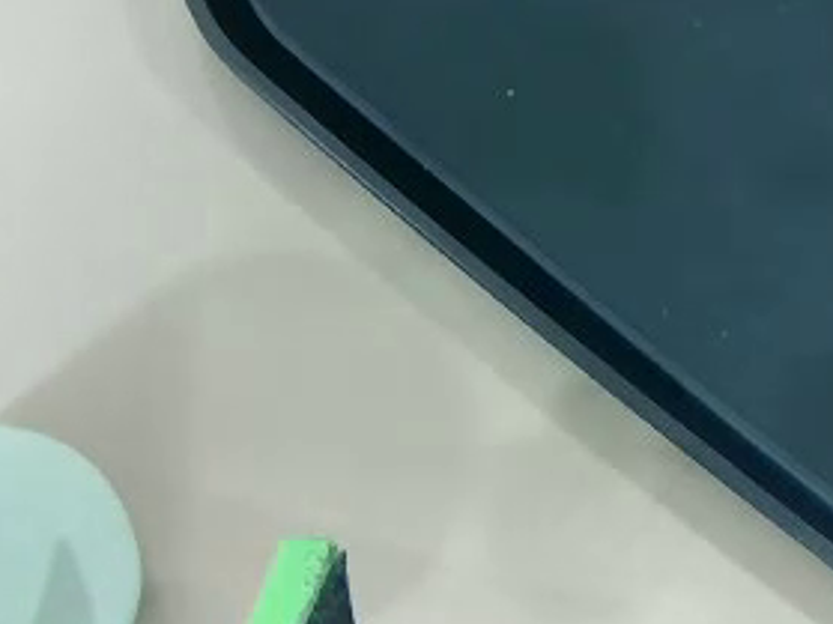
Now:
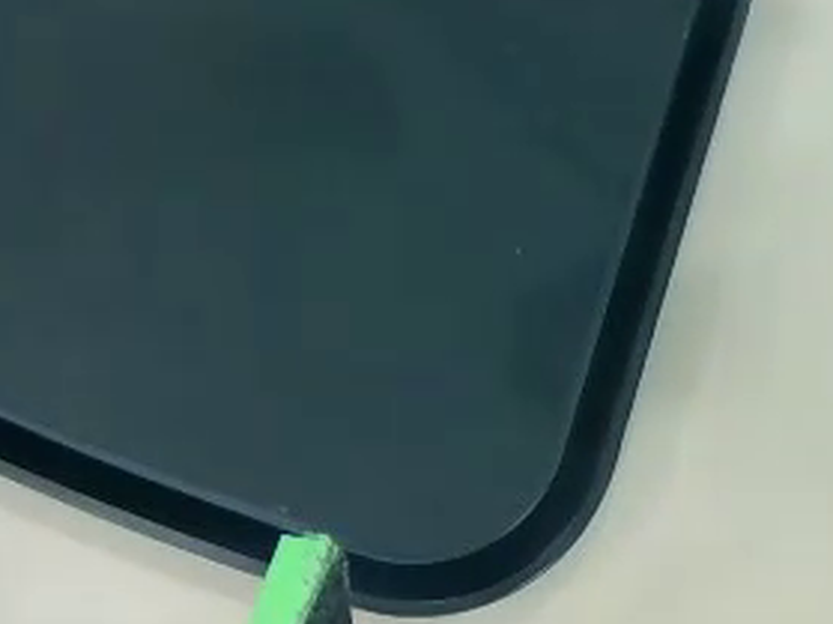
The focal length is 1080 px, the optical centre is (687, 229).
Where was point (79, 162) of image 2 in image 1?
[785, 82]
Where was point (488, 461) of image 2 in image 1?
out of view
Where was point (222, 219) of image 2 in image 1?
out of view
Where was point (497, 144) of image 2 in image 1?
out of view
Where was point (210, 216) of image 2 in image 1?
out of view
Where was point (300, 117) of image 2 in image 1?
out of view
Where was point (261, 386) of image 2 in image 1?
out of view
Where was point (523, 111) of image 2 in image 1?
out of view
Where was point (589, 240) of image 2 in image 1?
out of view
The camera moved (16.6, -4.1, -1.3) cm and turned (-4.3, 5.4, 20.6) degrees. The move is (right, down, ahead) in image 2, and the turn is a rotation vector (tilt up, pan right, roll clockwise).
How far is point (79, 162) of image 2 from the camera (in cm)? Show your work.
Same point in image 1: (785, 82)
Lens distortion: too large to triangulate
Depth ~ 29.2 cm
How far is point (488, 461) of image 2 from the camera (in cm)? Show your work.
Same point in image 1: out of view, so can't triangulate
Depth ~ 30.9 cm
